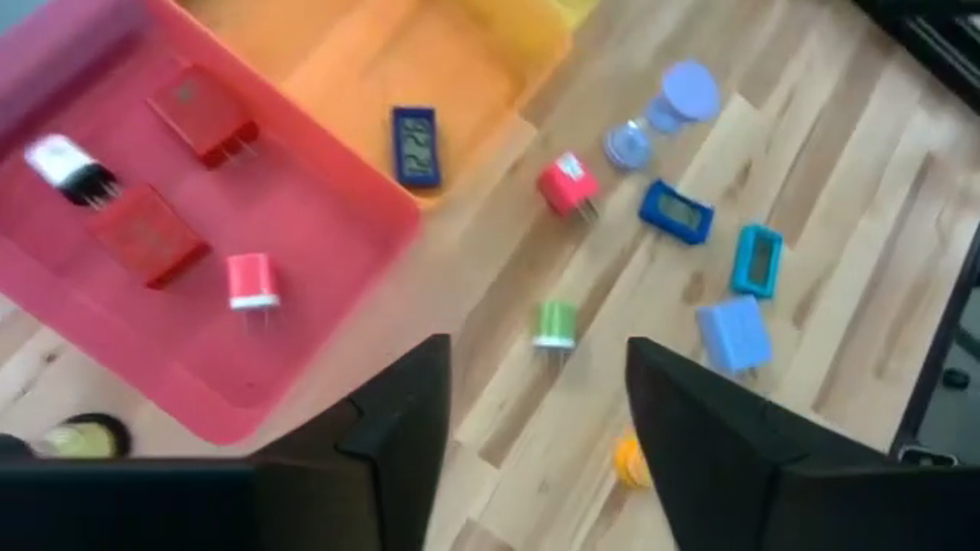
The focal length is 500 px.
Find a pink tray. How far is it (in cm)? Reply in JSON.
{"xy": [297, 204], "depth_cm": 36.9}
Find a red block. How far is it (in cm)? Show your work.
Position in the image: (138, 227)
Edge pixels: (112, 200), (179, 272)
Apparent span = sqrt((179 - 112)**2 + (272 - 200)**2) = 98 px
True span ~ 6.0 cm
Depth = focal length * true span / apparent span = 500 * 6.0 / 98 = 30.6 cm
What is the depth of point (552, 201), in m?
0.412
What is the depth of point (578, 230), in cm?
42.4
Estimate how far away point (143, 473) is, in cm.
3.5
